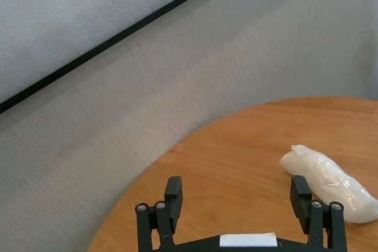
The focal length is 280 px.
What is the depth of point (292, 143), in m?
0.459
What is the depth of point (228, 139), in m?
0.530
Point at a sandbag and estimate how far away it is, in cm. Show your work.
Pixel: (329, 185)
Endpoints: (290, 149), (374, 220)
Apparent size = sqrt((374 - 290)^2 + (220 - 149)^2) = 110 px
Actual size: about 13.2 cm
Depth = focal length * actual size / apparent size = 280 * 13.2 / 110 = 33.6 cm
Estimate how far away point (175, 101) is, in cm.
55.9
